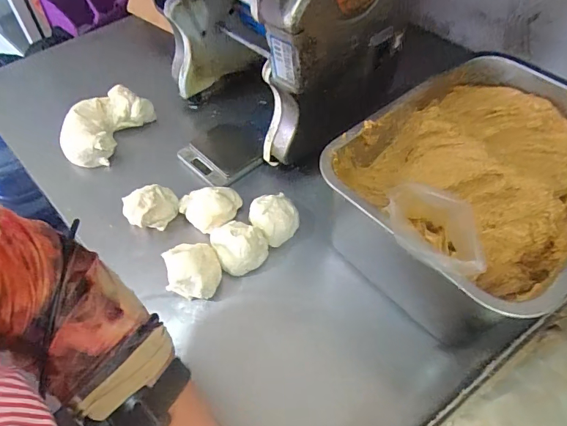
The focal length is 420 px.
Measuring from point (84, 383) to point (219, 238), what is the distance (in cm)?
26.0

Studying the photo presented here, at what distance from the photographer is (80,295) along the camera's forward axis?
0.303m

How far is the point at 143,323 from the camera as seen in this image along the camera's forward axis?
32.7 cm

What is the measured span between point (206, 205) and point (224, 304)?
13.5cm

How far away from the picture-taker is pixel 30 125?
0.798m

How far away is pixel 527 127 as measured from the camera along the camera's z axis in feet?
1.783

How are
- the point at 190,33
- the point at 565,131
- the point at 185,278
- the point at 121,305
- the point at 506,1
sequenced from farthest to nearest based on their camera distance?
the point at 506,1 → the point at 190,33 → the point at 565,131 → the point at 185,278 → the point at 121,305

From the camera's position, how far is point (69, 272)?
30.8 cm

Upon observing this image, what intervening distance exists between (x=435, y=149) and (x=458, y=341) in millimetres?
237

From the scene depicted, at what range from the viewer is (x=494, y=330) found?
0.463 metres

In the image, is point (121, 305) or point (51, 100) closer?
point (121, 305)

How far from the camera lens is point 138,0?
0.921m

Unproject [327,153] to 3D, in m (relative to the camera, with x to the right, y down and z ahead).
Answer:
(0.048, -0.065, 0.459)

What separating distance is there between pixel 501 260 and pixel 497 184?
0.331 ft

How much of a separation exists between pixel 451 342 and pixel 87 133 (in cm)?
58.2

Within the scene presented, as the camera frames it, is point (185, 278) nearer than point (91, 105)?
Yes

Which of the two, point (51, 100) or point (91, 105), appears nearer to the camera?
point (91, 105)

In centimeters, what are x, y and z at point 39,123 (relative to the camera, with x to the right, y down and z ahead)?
(-47.1, -17.2, 79.3)

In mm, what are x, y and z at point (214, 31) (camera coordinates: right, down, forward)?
(-114, -298, 685)

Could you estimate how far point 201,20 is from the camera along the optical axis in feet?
2.141

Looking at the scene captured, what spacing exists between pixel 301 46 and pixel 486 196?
28.0 cm

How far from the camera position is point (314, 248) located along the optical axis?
560 millimetres

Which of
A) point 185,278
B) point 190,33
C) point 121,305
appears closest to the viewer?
point 121,305
